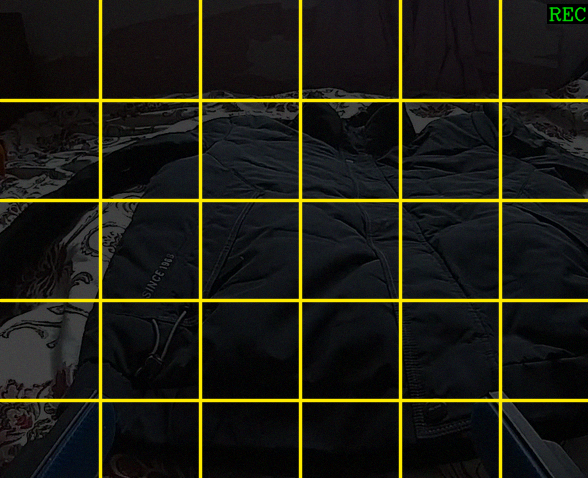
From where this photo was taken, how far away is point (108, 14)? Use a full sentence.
The depth of point (108, 14) is 1.32 metres.

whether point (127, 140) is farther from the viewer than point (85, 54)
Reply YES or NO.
NO

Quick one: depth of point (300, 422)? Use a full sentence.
In camera coordinates, point (300, 422) has a depth of 0.22 metres.

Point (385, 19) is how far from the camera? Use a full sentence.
The distance from the camera to point (385, 19) is 1.30 metres.

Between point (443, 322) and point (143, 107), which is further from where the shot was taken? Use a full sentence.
Comparing point (143, 107) with point (443, 322), the object at greater depth is point (143, 107).

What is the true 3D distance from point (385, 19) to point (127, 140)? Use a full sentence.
Measured in 3D, the distance from point (385, 19) to point (127, 140) is 0.92 metres.

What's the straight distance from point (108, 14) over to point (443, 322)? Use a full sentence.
Measured point to point, point (108, 14) and point (443, 322) are 1.59 metres apart.

